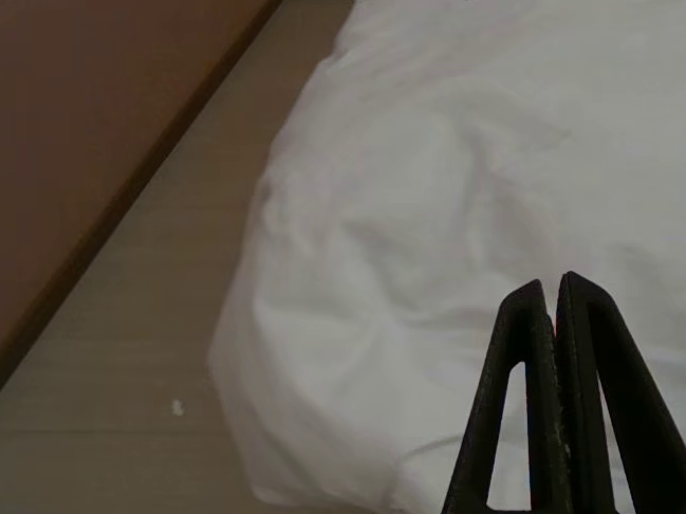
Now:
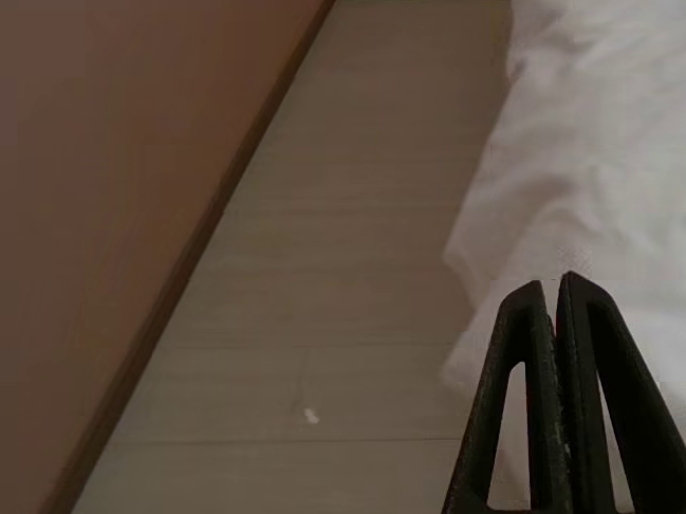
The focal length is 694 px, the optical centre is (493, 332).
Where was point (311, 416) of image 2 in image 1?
[177, 408]
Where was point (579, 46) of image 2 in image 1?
[340, 52]
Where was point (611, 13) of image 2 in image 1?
[376, 20]
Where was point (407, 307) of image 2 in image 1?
hidden
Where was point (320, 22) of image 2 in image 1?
[264, 18]
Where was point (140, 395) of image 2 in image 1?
[14, 383]
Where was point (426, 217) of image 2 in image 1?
hidden
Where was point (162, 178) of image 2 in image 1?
[54, 169]
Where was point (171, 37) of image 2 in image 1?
[71, 30]
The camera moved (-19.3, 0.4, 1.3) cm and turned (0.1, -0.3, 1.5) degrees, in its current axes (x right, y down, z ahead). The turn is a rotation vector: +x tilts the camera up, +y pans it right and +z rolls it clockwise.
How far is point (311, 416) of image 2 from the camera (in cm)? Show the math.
In image 1: (177, 408)
Lens distortion: small
Without the rotation = (177, 408) rotated by (-0.1, 0.3, -1.5) degrees = (183, 417)
Shift in x = 183 - 311 = -128 px
Pixels from centre = 183 - 493 = -310 px
Depth = (focal length × move right - pixels from centre × move ahead) / shift = (694 × (-19.3) - (-310) × 1.3) / (-128) = (-13394.2 - (-403)) / (-128) = -12991.2 / (-128) = 101.5 cm
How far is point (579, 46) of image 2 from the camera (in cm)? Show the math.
In image 1: (340, 52)
Lens distortion: small
Without the rotation = (340, 52) rotated by (-0.1, 0.3, -1.5) degrees = (337, 58)
Shift in x = 337 - 579 = -242 px
Pixels from centre = 337 - 493 = -156 px
Depth = (focal length × move right - pixels from centre × move ahead) / shift = (694 × (-19.3) - (-156) × 1.3) / (-242) = (-13394.2 - (-202.8)) / (-242) = -13191.4 / (-242) = 54.5 cm
